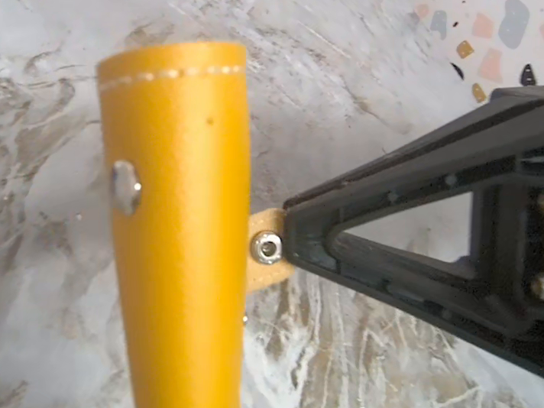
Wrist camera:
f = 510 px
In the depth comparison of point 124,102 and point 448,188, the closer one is point 124,102.
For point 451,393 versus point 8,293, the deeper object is point 451,393.
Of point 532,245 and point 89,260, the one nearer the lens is point 532,245.
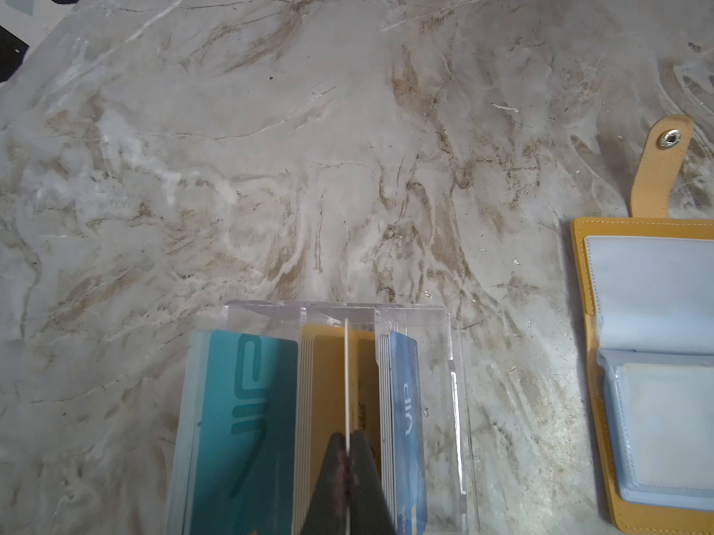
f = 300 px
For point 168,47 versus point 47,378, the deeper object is point 168,47.
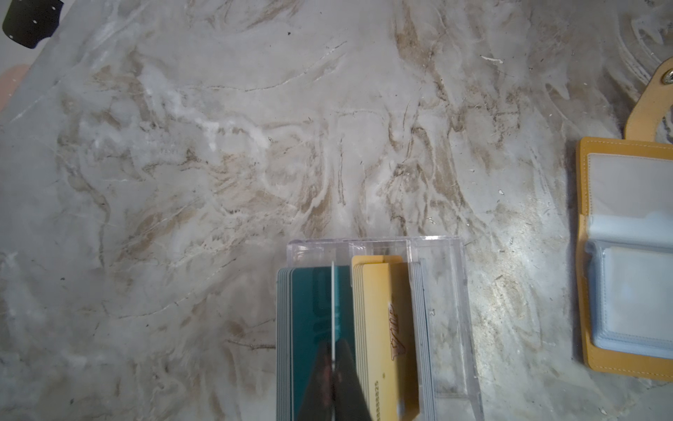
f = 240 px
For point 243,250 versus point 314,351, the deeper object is point 243,250.
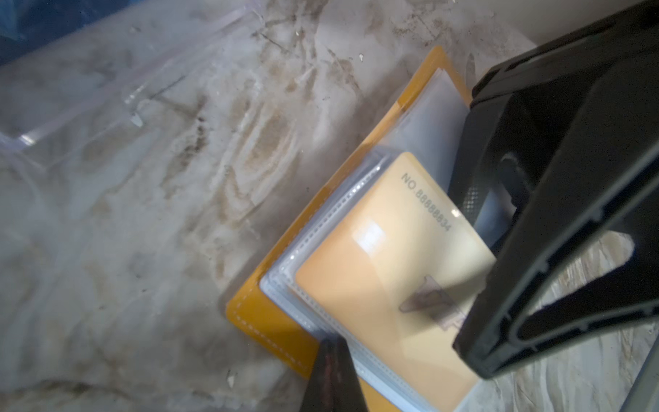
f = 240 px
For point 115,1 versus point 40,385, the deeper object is point 115,1.
